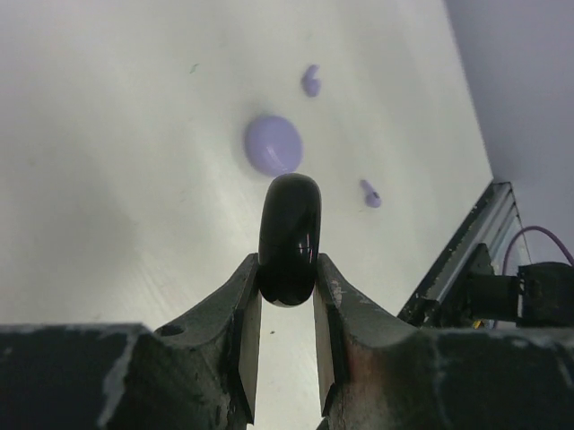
<question>Say the depth of the spot at pixel (468, 272). In cm, please. Digits only.</question>
<answer>51.0</answer>
<question>Is the spot at pixel (87, 195) further back in the scene than the spot at pixel (486, 256)?</question>
<answer>No.</answer>
<question>what is distance of the spot at pixel (326, 73) to the camera
In cm, please. Digits only.</question>
<answer>34.3</answer>
<question>Check whether the distance from the camera to the spot at pixel (43, 180) exceeds 28 cm.</question>
<answer>No.</answer>
<question>Tell me the distance from the viewpoint to the spot at pixel (12, 241). In cm, please. Digits only.</question>
<answer>17.2</answer>
<question>Estimate depth: the spot at pixel (548, 293). In cm, please. Digits only.</question>
<answer>40.5</answer>
